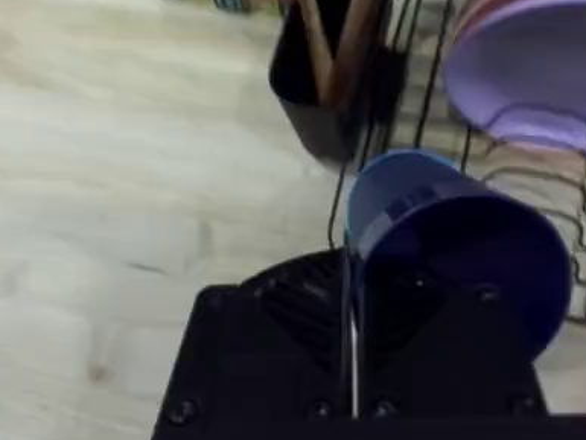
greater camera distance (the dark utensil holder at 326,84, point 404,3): point 404,3
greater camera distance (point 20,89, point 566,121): point 20,89
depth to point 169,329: 435 mm
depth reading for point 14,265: 461 mm
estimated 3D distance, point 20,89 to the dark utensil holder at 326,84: 288 mm
